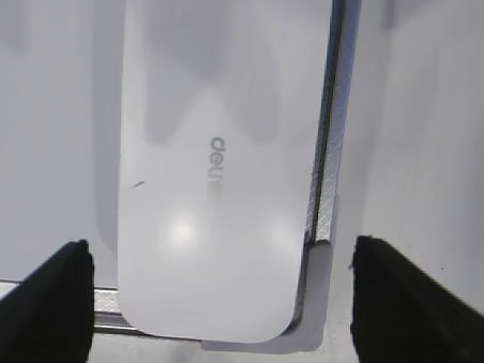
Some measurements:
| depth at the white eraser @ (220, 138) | 16.0 cm. |
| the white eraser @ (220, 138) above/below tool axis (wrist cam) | 1.4 cm up. |
